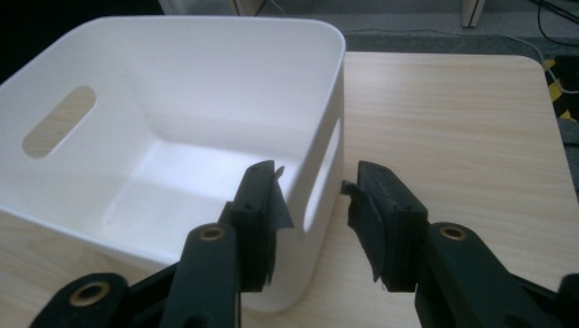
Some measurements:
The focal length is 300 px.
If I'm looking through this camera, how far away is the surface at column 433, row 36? Looks like 136.0 centimeters.
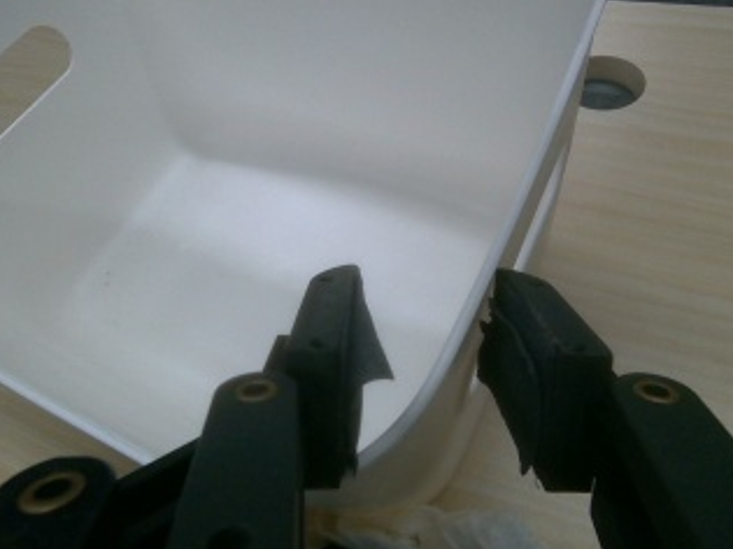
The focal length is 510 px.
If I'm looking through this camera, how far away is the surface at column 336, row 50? Looks like 24.6 centimeters.
